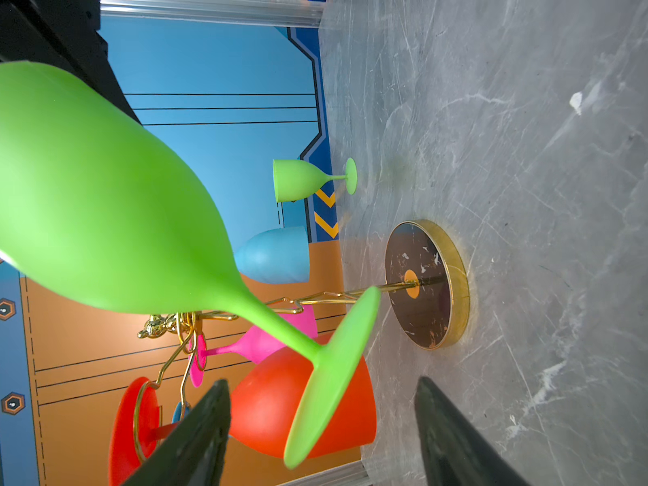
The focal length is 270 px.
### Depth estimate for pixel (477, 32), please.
24.3 cm from the camera.

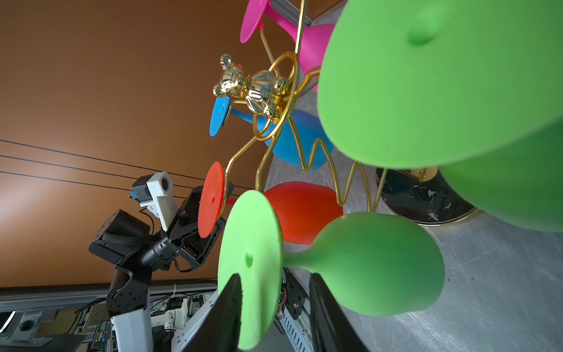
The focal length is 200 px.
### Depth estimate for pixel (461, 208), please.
25.5 cm from the camera.

